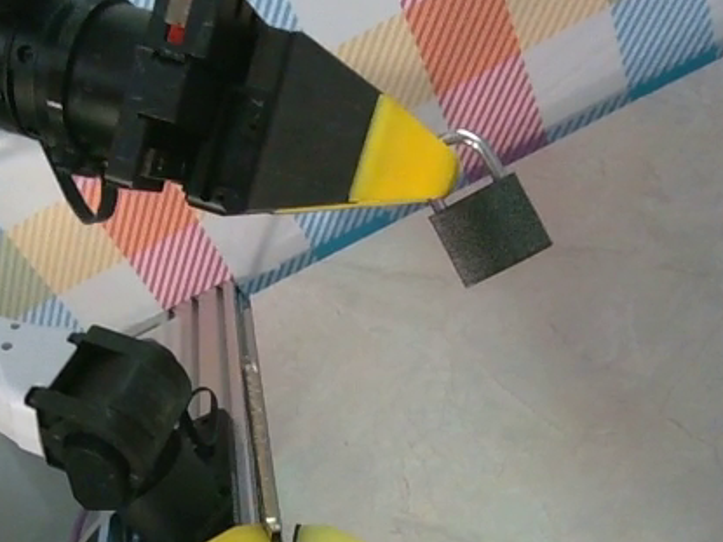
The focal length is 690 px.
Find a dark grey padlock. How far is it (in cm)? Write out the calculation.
Pixel: (493, 234)
Endpoints: (432, 225), (518, 179)
Size in the image = sqrt((518 - 432)**2 + (225 - 179)**2) = 98 px
True size ~ 3.2 cm
Distance = focal length * true size / size in the image = 690 * 3.2 / 98 = 22.5 cm
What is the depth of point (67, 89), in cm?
23.1
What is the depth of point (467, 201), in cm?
22.6
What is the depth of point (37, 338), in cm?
40.6
